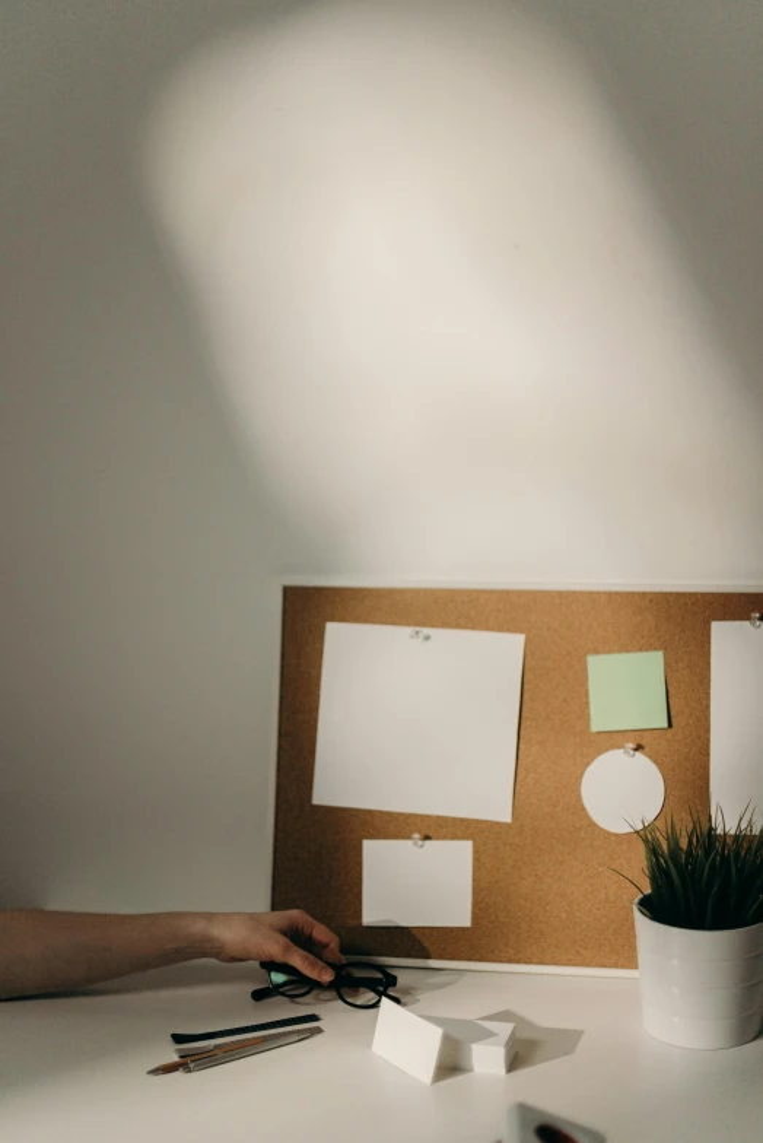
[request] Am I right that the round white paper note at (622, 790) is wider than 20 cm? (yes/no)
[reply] No
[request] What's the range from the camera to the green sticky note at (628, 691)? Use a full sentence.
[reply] The scene depth at the green sticky note at (628, 691) is 159 cm.
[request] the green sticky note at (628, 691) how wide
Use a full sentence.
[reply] The real width of the green sticky note at (628, 691) is roughly 8 cm.
